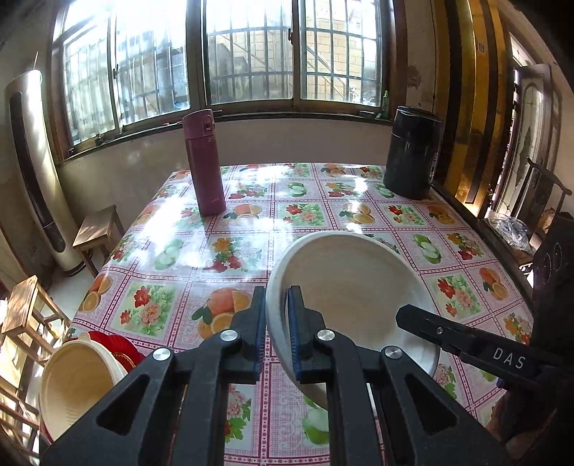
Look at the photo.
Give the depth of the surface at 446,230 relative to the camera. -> About 40.4 cm from the camera.
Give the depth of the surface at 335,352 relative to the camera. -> About 6.8 cm from the camera.
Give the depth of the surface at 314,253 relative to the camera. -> About 14.7 cm from the camera.
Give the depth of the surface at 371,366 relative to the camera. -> About 6.4 cm from the camera.
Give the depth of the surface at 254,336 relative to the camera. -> About 8.0 cm from the camera.
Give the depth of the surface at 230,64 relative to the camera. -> About 111.8 cm from the camera.
